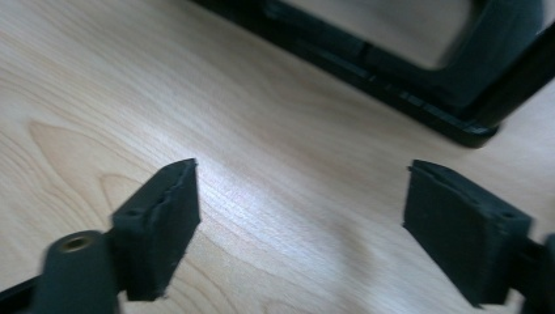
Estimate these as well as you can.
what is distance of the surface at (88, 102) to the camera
Close to 6.4 inches.

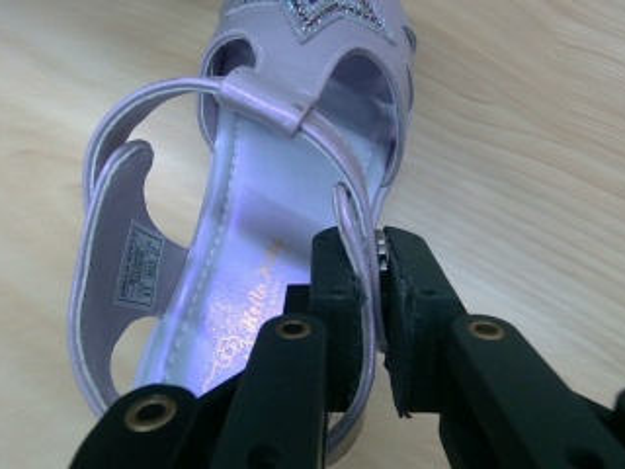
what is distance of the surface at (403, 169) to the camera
Close to 7.2 inches.

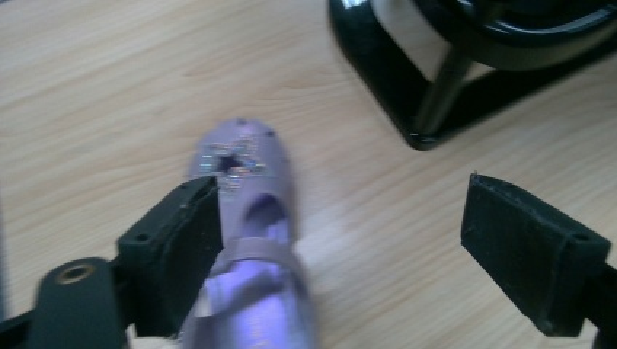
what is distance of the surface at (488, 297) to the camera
Close to 7.5 inches.

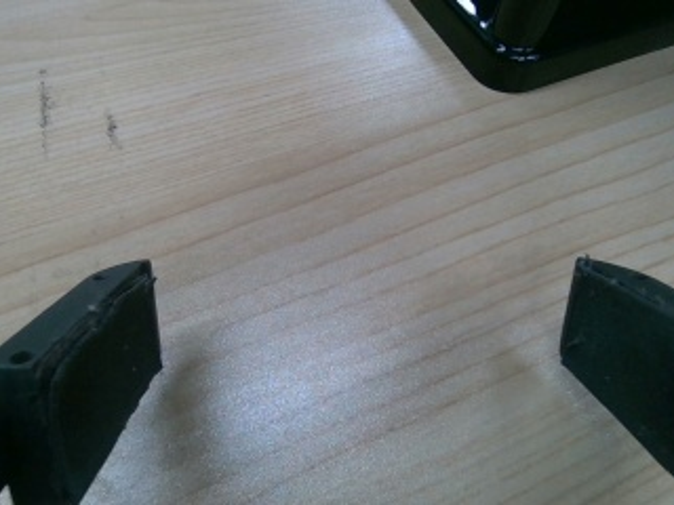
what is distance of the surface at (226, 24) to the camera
Close to 6.6 inches.

